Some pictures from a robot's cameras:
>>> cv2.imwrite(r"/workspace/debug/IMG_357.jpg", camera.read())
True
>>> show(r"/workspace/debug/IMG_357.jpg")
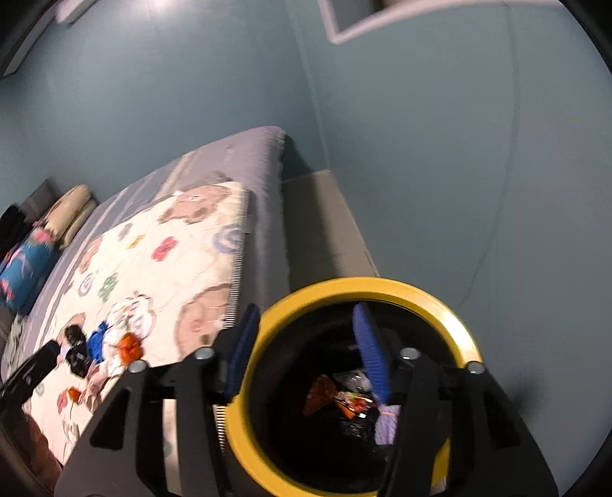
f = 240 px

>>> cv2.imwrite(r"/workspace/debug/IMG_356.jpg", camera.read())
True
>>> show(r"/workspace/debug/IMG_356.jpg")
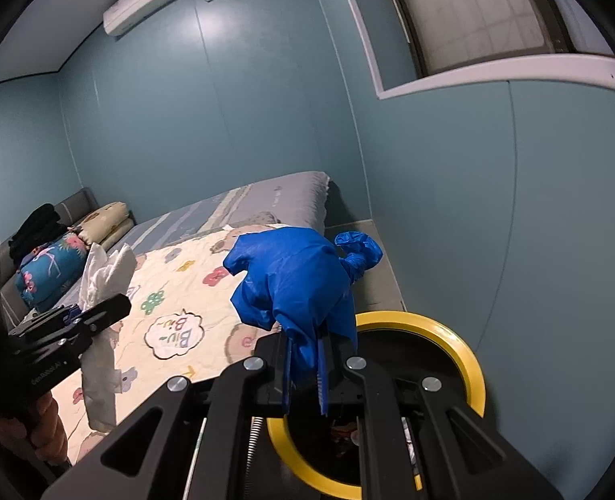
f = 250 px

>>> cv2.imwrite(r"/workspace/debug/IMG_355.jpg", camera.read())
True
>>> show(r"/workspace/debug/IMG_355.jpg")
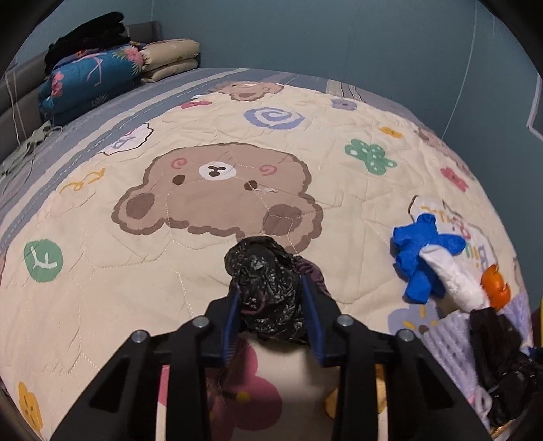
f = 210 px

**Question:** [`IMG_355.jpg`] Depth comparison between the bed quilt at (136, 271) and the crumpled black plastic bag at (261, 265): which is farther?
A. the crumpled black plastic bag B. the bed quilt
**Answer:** B

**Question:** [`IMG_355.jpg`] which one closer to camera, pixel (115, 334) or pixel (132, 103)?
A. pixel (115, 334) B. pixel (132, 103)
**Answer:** A

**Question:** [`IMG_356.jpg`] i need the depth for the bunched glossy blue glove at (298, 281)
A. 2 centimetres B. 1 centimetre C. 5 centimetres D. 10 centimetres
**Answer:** D

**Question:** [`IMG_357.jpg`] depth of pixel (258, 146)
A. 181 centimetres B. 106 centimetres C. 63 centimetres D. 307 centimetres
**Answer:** B

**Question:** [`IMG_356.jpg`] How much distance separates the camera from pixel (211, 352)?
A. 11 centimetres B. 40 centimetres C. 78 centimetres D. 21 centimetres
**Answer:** B

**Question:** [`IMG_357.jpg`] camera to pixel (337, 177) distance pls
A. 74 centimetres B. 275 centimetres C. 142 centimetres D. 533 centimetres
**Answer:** C

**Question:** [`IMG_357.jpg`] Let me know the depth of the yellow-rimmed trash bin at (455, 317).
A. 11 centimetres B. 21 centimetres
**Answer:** B

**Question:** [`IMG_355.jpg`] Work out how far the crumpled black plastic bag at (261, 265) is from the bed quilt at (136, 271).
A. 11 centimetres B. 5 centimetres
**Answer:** A

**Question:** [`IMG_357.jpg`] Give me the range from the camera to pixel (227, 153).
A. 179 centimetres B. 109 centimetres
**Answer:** B

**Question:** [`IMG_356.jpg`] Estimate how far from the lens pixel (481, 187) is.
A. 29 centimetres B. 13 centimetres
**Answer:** A

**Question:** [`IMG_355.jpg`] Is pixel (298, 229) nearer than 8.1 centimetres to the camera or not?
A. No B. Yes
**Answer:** A

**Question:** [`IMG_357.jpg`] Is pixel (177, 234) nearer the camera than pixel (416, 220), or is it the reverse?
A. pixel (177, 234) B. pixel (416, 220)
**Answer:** B

